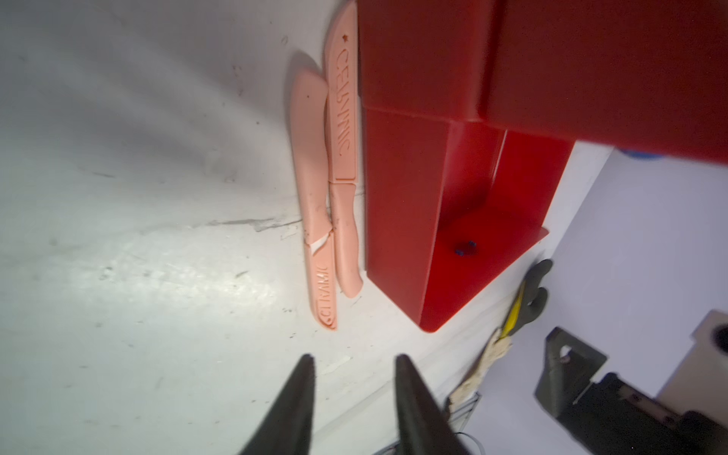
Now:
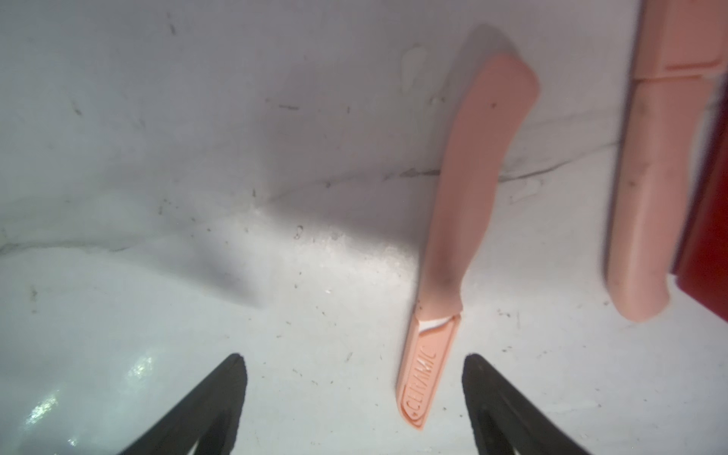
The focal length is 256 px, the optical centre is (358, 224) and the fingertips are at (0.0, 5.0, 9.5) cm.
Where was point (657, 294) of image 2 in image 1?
[356, 280]
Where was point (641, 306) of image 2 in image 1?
[351, 288]
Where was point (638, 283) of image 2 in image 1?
[347, 276]
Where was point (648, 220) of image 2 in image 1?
[345, 245]
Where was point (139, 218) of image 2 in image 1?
out of view
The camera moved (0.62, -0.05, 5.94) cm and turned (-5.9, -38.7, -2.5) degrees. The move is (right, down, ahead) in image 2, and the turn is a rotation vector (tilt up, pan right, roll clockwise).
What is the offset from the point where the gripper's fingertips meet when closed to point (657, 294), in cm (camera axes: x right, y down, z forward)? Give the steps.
Same point in image 1: (356, 280)
Lens distortion: small
Without the rotation = (356, 280) rotated by (5.9, 38.7, 2.5) degrees = (555, 267)
Parallax in x = 555 - 657 = -102 px
Pixels from centre = 555 - 358 = 197 px
Depth = (focal length · move right - pixels from centre · move ahead) / parallax = (256 · 0.62 - 197 · 5.94) / (-102) = (158.72 - 1170.18) / (-102) = -1011.46 / (-102) = 9.9 cm
Right of the camera ≈ 11.6 cm
Down from the camera ≈ 2.5 cm
Offset = (right, down, depth) - fingertips = (11.6, 2.5, 9.9) - (0.0, 5.0, 9.5) = (11.6, -2.5, 0.4) cm
Between the fingers? no
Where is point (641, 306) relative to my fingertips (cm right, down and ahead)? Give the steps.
Same point in image 1: (351, 288)
Lens distortion: small
Without the rotation = (351, 288) rotated by (5.9, 38.7, 2.5) degrees = (546, 276)
Parallax in x = 546 - 641 = -95 px
Pixels from centre = 546 - 358 = 188 px
Depth = (focal length · move right - pixels from centre · move ahead) / parallax = (256 · 0.62 - 188 · 5.94) / (-95) = (158.72 - 1116.72) / (-95) = -958 / (-95) = 10.1 cm
Right of the camera = (x - centre x) · depth / focal length = (641 - 358) · 10.1 / 256 = 11.2 cm
Down from the camera = (y - centre y) · depth / focal length = (306 - 224) · 10.1 / 256 = 3.2 cm
Offset = (right, down, depth) - fingertips = (11.2, 3.2, 10.1) - (0.0, 5.0, 9.5) = (11.2, -1.8, 0.6) cm
Between the fingers? no
